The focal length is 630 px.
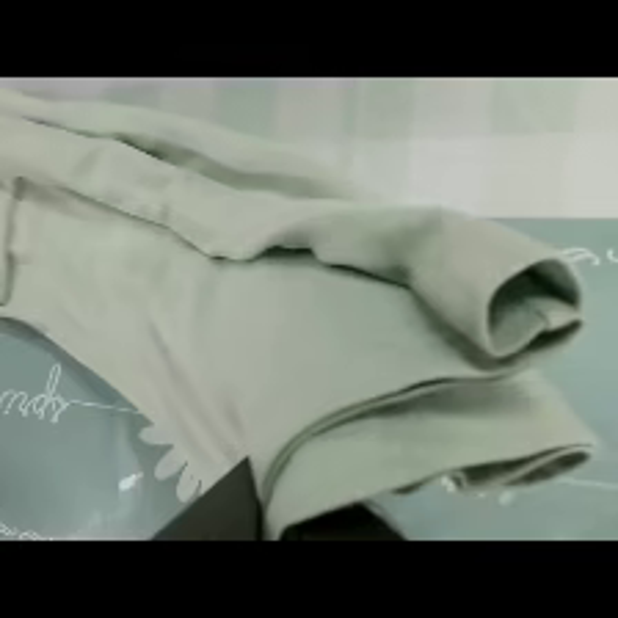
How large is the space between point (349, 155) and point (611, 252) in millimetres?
143

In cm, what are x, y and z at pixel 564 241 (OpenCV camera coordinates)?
(14.6, -5.0, 31.3)

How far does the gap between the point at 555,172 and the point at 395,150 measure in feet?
0.266

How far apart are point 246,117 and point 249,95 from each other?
1.2 cm

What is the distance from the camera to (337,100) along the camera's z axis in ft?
1.150

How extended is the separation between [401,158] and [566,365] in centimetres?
13.7

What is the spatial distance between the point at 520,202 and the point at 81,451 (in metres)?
0.272

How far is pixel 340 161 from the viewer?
35.5 cm

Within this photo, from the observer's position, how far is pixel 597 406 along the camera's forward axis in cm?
30.9

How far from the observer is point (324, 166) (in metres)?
0.354

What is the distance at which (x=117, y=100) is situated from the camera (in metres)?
0.414

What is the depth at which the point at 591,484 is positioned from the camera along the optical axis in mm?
299

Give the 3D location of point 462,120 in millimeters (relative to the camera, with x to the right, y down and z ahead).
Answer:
(99, -114, 324)

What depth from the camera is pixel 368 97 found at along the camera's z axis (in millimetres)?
343

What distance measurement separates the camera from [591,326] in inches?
12.21

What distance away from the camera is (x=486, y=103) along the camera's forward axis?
317 millimetres

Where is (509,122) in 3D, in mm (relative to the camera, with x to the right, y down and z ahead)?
(119, -110, 315)

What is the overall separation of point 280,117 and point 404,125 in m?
0.074
